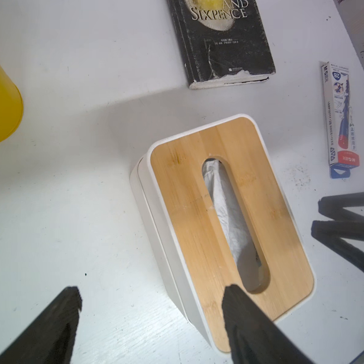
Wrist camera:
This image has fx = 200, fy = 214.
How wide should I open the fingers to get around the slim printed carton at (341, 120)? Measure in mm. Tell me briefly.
Close to 45 mm.
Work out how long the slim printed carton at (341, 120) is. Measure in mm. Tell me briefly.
Roughly 197 mm at its longest.
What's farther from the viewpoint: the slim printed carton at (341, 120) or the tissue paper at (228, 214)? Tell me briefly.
the slim printed carton
